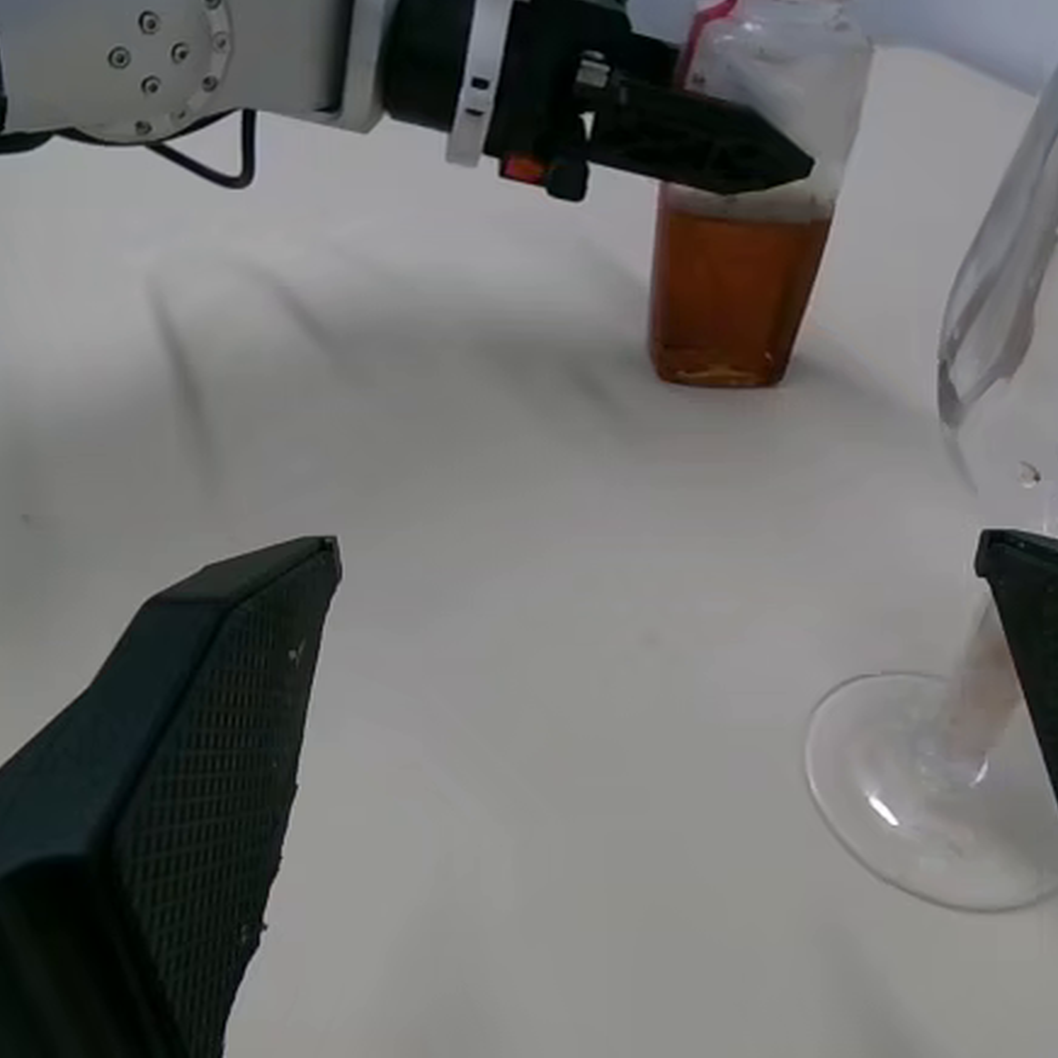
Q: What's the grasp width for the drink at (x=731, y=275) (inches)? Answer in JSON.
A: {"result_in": 2.3}
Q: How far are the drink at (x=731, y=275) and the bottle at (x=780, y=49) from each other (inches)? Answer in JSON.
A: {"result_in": 3.0}
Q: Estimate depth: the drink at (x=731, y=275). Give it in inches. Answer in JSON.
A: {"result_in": 13.6}
